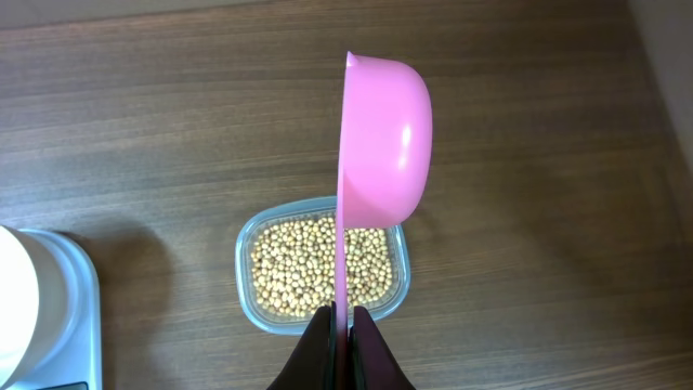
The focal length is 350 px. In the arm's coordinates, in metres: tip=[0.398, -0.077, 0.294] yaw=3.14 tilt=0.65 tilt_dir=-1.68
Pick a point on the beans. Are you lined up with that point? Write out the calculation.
Beans: pixel (318, 265)
Where the gripper would land if it went straight down: (322, 287)
Offset right in the image ≈ -0.004 m
Offset up in the image ≈ 0.021 m
Image right, in the arm's axes = (cos(yaw), sin(yaw)) = (cos(3.14), sin(3.14)) = (-1.000, 0.002)
Image up, in the arm's axes = (-sin(yaw), cos(yaw)) = (-0.002, -1.000)
Move = offset right · image right + offset up · image up = -0.004 · (-1.000, 0.002) + 0.021 · (-0.002, -1.000) = (0.004, -0.021) m
Goal = tip + move = (0.398, -0.077) + (0.004, -0.021) = (0.402, -0.098) m
Length of the move = √(0.004² + (-0.021)²) = 0.021 m
Lined up (within 0.02 m)? 0.021 ≥ 0.02, so no
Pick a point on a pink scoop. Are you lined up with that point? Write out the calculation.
Pink scoop: pixel (384, 141)
Where the gripper would land if it went straight down: (322, 287)
Offset right in the image ≈ 0.013 m
Offset up in the image ≈ 0.054 m
Image right, in the arm's axes = (cos(yaw), sin(yaw)) = (cos(3.14), sin(3.14)) = (-1.000, 0.002)
Image up, in the arm's axes = (-sin(yaw), cos(yaw)) = (-0.002, -1.000)
Move = offset right · image right + offset up · image up = 0.013 · (-1.000, 0.002) + 0.054 · (-0.002, -1.000) = (-0.013, -0.054) m
Goal = tip + move = (0.398, -0.077) + (-0.013, -0.054) = (0.385, -0.131) m
Length of the move = √((-0.013)² + (-0.054)²) = 0.056 m
Lined up (within 0.02 m)? 0.056 ≥ 0.02, so no
